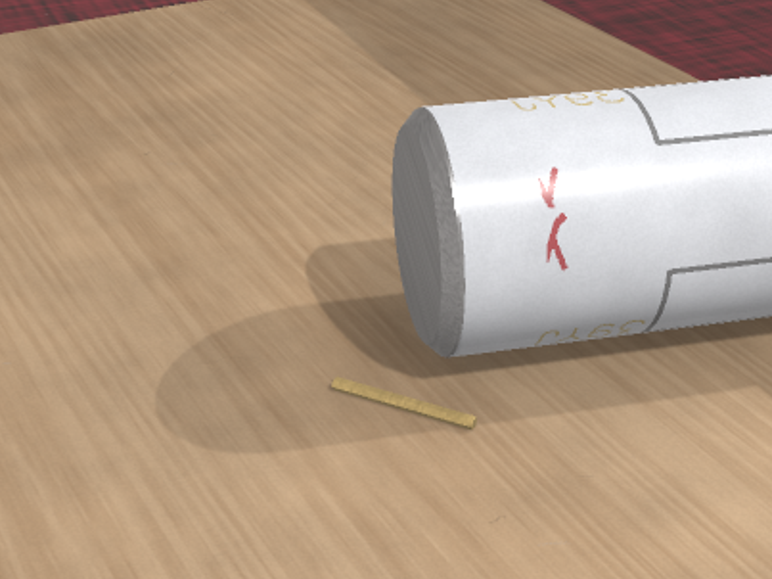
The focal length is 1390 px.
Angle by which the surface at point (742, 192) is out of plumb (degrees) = 30
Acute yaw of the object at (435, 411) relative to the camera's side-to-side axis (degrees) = 28
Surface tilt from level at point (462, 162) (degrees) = 32
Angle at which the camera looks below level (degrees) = 29
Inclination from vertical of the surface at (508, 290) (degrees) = 1
